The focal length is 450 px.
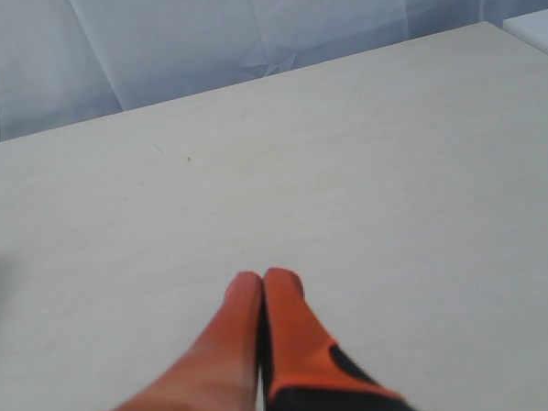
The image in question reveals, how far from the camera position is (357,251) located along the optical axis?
1.158 ft

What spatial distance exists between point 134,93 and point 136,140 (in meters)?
0.120

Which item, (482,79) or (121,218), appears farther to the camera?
(482,79)

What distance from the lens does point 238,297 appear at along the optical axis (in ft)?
0.326

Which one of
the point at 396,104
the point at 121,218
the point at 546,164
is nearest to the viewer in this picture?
the point at 546,164

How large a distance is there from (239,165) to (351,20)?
29.9 cm

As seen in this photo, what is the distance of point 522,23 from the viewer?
1.982 feet

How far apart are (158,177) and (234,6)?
267 mm

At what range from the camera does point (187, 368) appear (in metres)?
0.074

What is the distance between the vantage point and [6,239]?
466mm

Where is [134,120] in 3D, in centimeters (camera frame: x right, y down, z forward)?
(-19.6, -11.9, 62.7)

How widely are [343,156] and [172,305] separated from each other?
0.722 ft

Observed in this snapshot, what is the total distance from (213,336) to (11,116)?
2.326 feet

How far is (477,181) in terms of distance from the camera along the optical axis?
38.7cm

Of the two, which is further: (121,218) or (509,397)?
(121,218)

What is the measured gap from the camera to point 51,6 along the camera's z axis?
22.54 inches

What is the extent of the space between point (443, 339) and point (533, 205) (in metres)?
0.143

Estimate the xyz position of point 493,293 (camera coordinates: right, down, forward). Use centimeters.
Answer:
(14.3, 5.7, 30.2)

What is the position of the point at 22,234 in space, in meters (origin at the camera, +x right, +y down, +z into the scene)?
(-0.260, 0.030, 0.468)

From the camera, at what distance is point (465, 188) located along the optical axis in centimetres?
38.2

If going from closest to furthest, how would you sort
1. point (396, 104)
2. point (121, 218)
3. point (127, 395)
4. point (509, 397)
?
point (509, 397) < point (127, 395) < point (121, 218) < point (396, 104)

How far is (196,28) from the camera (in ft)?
2.001

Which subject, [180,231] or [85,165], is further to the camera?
[85,165]
